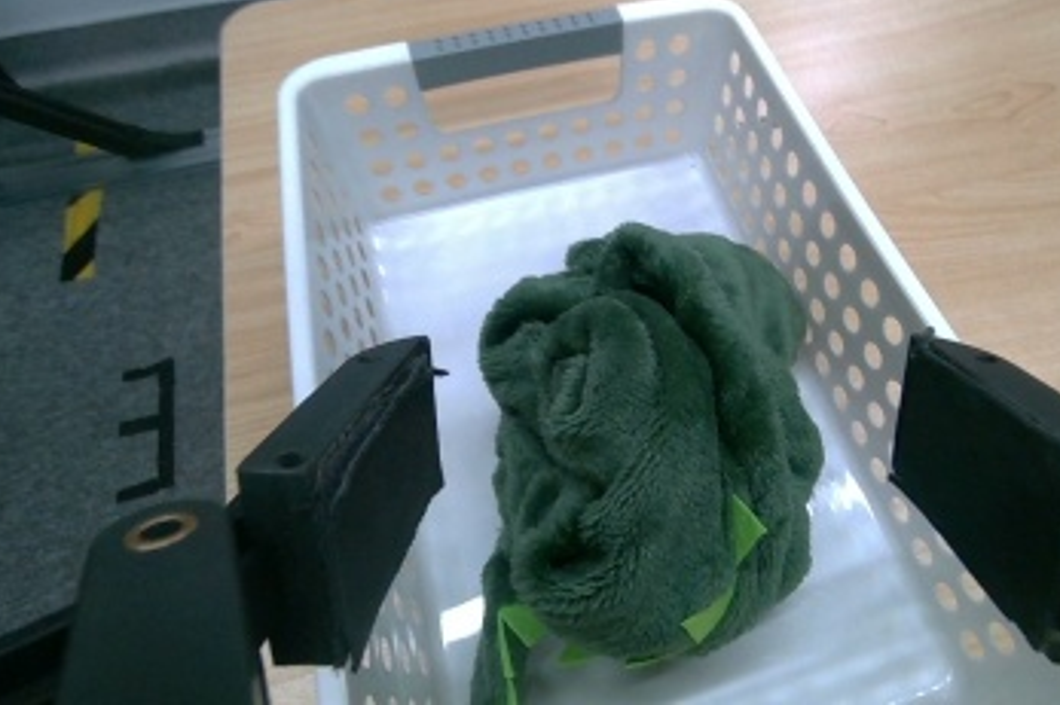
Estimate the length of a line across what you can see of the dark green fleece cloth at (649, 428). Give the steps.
Real size: about 11.1 cm
Edges: (645, 660), (653, 230)
Size in the image = sqrt((653 - 645)^2 + (660 - 230)^2) = 430 px
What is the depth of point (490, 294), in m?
0.27
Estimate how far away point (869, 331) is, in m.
0.21
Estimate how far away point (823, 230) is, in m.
0.22
